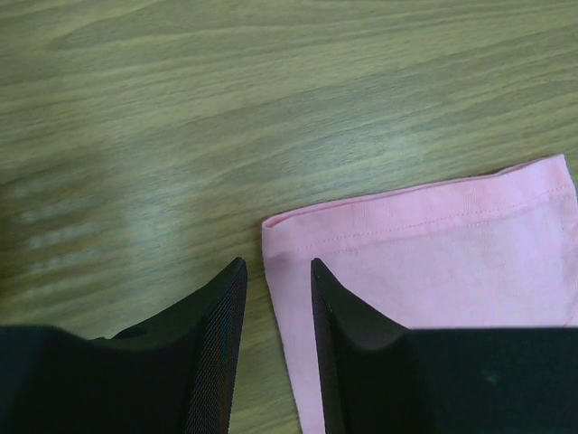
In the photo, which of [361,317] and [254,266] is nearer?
[361,317]

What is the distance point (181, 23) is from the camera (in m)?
0.153

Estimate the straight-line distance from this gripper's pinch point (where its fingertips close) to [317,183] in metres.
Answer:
0.045

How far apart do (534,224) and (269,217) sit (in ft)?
0.478

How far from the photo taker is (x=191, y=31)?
0.506ft

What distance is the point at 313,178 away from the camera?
0.559 feet

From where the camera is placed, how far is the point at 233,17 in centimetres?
15.7

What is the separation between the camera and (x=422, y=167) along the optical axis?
180 millimetres

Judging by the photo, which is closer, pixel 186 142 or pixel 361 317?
pixel 361 317

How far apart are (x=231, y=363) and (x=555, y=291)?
196 mm

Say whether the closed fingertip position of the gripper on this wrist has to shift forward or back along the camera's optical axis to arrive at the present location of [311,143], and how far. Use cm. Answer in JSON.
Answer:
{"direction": "forward", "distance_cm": 1.9}

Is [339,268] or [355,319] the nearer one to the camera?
[355,319]

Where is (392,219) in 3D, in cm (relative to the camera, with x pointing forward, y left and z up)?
(17.8, -5.1, 0.1)

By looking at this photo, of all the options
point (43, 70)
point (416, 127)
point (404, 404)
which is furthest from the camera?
point (416, 127)

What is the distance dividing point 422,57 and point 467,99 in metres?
0.032

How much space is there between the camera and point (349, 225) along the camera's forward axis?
0.574 feet

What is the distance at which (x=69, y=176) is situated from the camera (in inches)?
5.95

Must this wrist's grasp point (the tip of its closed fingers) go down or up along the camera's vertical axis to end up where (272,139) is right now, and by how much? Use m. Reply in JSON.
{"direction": "up", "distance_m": 0.055}

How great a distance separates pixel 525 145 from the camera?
0.190 metres

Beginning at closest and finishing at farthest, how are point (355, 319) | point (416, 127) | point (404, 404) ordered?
point (404, 404) < point (355, 319) < point (416, 127)

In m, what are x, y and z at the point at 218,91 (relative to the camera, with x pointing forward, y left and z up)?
(0.159, 0.033, 0.059)

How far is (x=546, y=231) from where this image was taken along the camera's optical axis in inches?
7.68

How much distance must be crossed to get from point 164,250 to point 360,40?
135 mm

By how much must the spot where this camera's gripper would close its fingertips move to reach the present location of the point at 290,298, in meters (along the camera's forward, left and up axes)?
(0.025, -0.005, -0.022)

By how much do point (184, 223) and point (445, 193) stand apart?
131 millimetres

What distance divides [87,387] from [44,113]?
0.148 meters

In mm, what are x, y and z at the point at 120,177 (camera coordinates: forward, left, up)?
(155, 76, 20)
